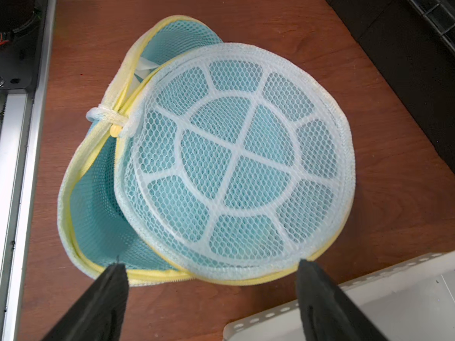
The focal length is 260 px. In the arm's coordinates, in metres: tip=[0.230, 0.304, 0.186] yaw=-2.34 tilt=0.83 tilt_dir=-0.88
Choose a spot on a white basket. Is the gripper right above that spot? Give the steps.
White basket: at (423, 299)
Where the gripper would land: (202, 264)
Offset right in the picture ≈ 0.235 m
Offset up in the picture ≈ -0.040 m
Picture right, in the arm's axes = (cos(yaw), sin(yaw)) = (cos(-2.34), sin(-2.34)) = (-0.696, -0.718)
Picture up, in the arm's axes = (-sin(yaw), cos(yaw)) = (0.718, -0.696)
Move = offset right × picture right + offset up × picture up = 0.235 × (-0.696, -0.718) + (-0.040) × (0.718, -0.696) = (-0.192, -0.141) m
New position = tip + move = (0.230, 0.304) + (-0.192, -0.141) = (0.038, 0.163) m
Length of the move = √((-0.192)² + (-0.141)²) = 0.238 m
Lined up (within 0.02 m)? 0.238 ≥ 0.02, so no
